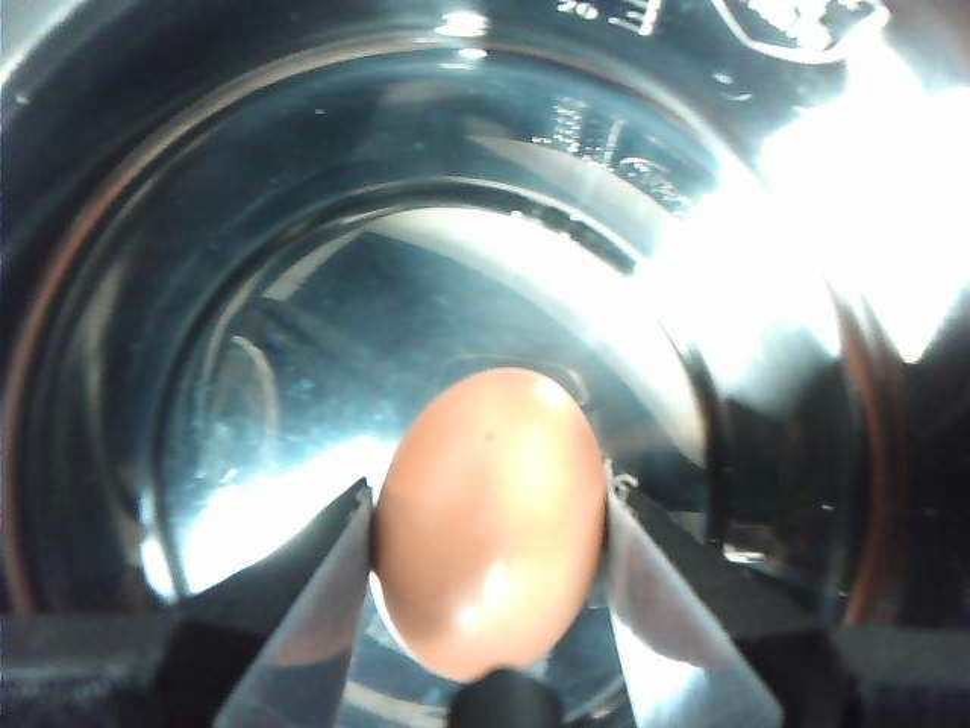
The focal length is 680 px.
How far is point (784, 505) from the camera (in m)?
0.150
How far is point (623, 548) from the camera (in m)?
0.110
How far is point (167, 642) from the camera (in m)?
0.056
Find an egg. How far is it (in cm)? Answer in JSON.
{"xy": [490, 516], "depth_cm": 10.5}
